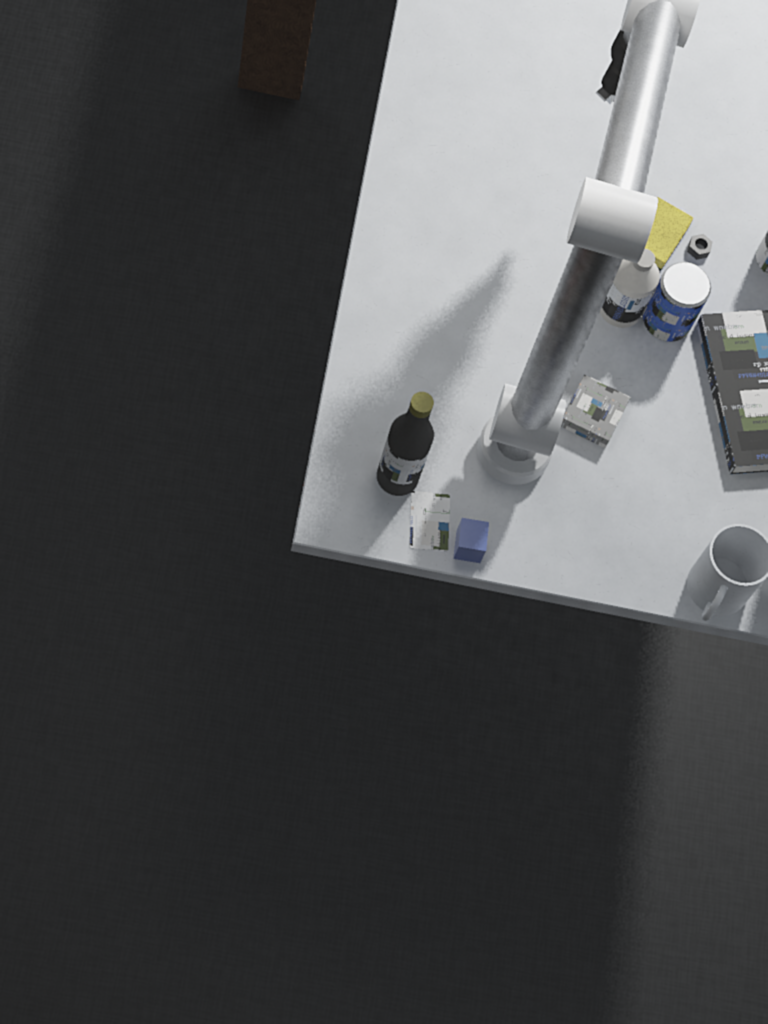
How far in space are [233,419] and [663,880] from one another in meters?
1.17

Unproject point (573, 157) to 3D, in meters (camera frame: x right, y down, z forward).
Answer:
(0.287, -0.537, 3.072)

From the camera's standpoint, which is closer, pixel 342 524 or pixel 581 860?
pixel 342 524

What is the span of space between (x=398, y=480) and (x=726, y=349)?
0.55 meters

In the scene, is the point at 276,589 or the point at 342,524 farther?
the point at 276,589

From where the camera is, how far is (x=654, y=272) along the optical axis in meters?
2.87

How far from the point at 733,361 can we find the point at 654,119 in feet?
1.85

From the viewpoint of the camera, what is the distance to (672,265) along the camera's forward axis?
9.474ft

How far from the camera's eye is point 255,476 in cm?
381.5

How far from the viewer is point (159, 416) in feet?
12.60

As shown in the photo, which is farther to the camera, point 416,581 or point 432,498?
point 416,581

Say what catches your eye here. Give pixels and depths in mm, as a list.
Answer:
- nut [701,241]: 3031 mm
- bottle [407,447]: 2673 mm

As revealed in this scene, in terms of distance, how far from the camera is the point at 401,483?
2.77m

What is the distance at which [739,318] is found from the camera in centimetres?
296.4

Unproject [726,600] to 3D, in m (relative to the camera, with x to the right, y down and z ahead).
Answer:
(0.464, 0.120, 2.746)

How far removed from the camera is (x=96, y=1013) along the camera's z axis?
3383 mm

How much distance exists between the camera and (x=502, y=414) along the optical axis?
8.936 ft

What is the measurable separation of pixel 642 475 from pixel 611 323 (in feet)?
0.80
